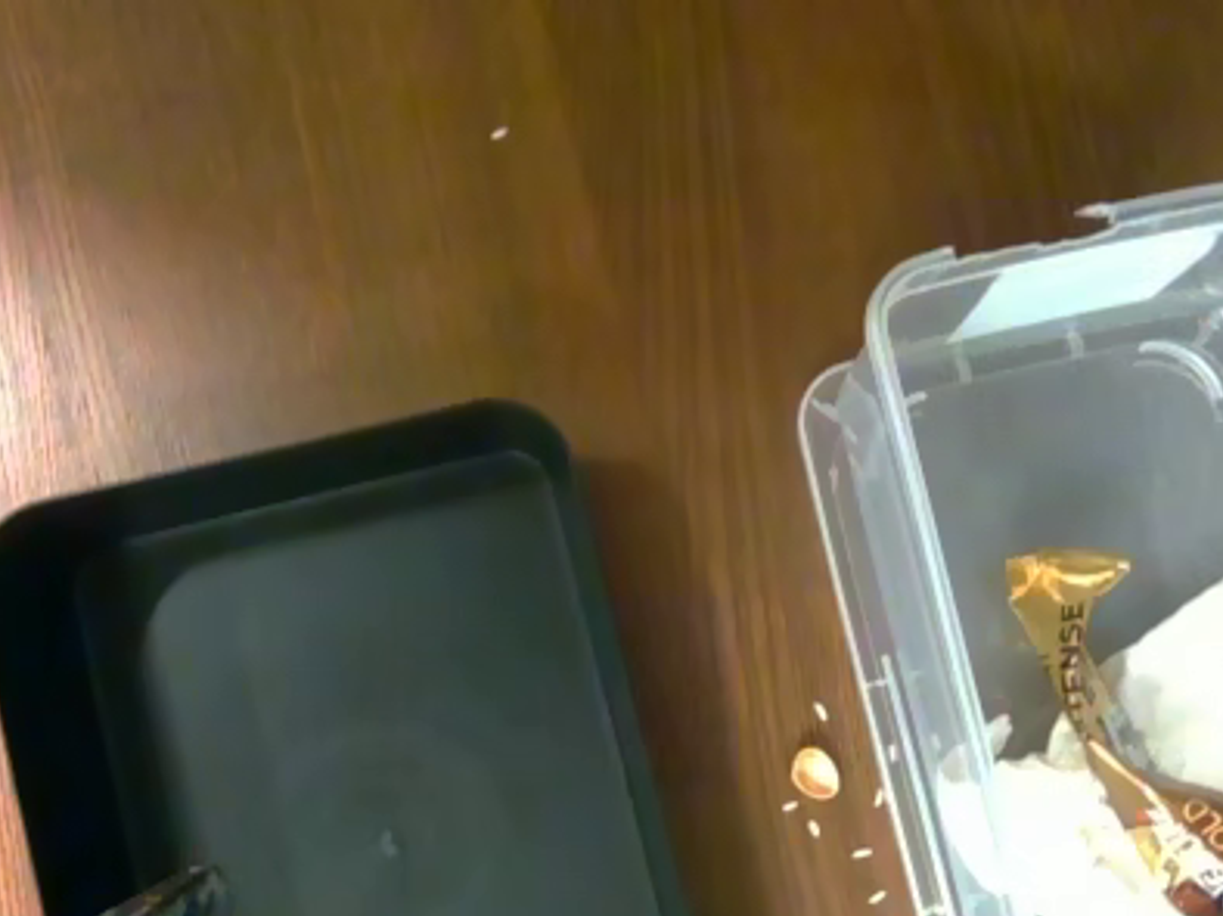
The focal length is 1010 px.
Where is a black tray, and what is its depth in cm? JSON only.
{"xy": [299, 634], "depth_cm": 35.2}
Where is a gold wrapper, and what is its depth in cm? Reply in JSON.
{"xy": [1190, 824], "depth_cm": 33.6}
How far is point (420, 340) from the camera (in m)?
0.370
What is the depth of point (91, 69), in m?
0.365
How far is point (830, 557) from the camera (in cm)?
38.0
